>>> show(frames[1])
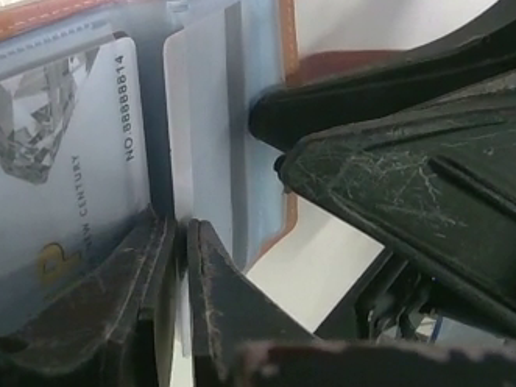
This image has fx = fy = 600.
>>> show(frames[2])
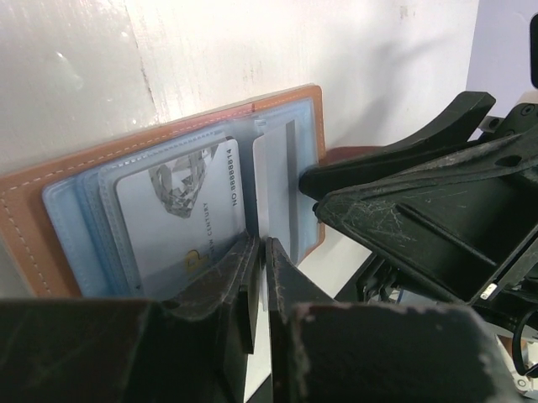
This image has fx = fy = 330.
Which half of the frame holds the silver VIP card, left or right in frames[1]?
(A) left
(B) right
(A) left
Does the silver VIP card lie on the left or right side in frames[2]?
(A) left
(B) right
(A) left
